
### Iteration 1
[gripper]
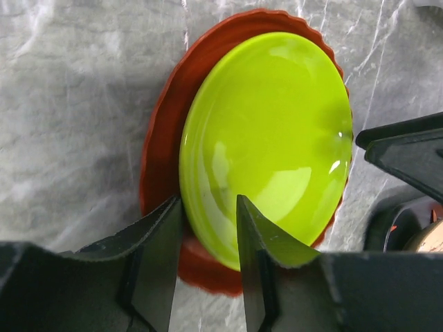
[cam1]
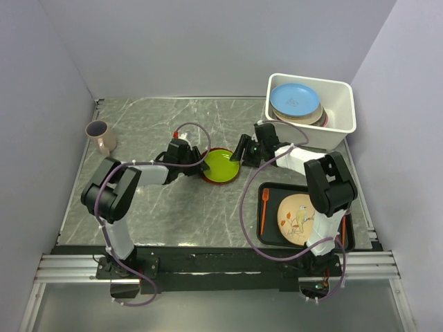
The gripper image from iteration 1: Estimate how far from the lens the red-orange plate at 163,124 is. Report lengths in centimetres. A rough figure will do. 13 cm
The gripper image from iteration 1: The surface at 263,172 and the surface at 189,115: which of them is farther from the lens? The surface at 263,172

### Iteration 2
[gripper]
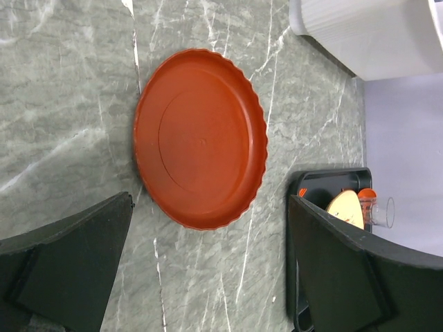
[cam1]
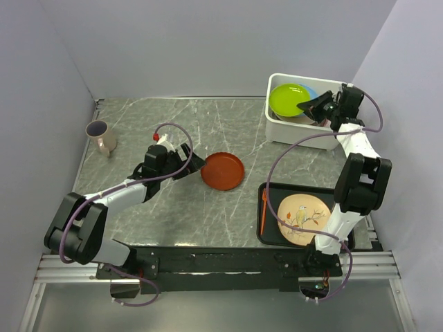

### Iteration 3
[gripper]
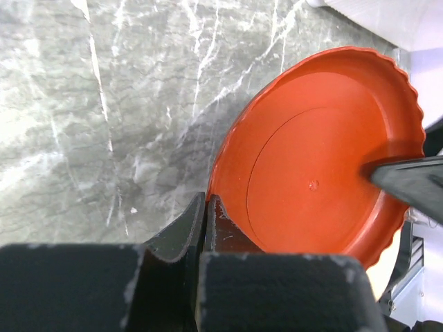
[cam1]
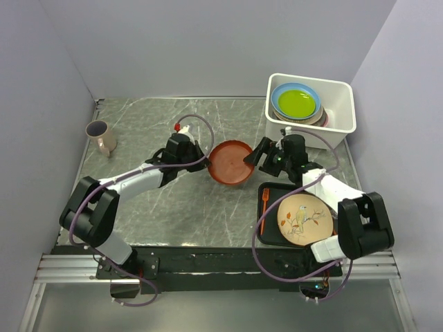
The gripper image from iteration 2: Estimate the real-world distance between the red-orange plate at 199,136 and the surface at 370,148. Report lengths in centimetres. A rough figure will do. 57 cm
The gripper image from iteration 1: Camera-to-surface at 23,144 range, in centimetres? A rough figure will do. 11 cm
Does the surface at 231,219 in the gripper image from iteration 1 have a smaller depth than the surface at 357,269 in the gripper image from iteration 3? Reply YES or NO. NO
